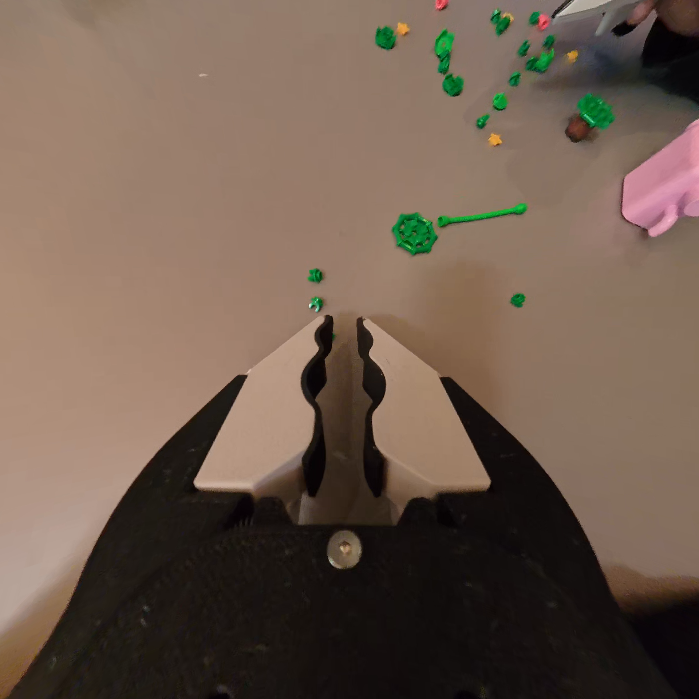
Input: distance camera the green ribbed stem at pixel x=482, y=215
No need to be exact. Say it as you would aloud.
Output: twenty centimetres
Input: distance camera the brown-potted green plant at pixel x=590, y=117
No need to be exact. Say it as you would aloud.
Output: twenty-two centimetres
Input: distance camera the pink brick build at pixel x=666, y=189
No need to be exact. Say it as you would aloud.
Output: twenty centimetres
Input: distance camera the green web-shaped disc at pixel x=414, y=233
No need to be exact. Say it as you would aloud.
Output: nineteen centimetres
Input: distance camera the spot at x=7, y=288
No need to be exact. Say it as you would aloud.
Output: fourteen centimetres
